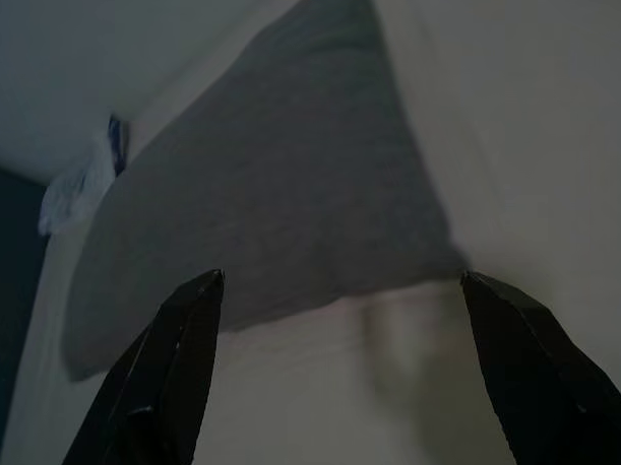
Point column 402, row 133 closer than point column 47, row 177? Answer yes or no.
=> Yes.
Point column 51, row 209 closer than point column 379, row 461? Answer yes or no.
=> No.
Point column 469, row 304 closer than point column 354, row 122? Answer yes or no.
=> Yes.
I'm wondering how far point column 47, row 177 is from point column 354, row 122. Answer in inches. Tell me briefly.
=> My estimate is 34.0 inches.
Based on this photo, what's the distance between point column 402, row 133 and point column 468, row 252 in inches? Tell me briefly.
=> ~3.9 inches
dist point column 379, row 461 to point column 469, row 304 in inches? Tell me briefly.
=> I get 6.4 inches.
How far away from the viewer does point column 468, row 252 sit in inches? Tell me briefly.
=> Point column 468, row 252 sits about 9.6 inches away.
